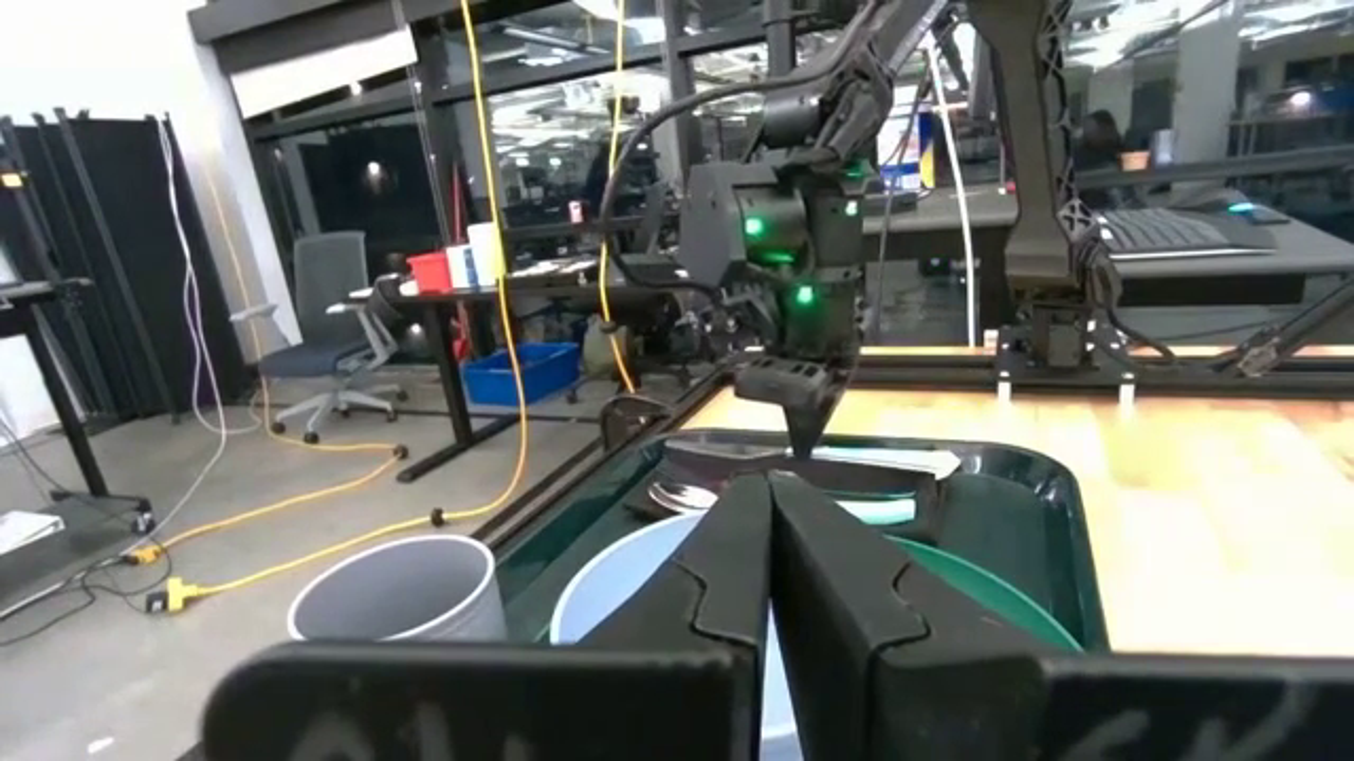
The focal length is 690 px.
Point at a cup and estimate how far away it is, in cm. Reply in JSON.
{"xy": [405, 592], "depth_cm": 34.2}
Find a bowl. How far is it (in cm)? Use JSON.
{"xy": [606, 586], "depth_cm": 32.7}
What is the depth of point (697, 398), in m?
0.767
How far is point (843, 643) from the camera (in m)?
0.066
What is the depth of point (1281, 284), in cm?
85.8
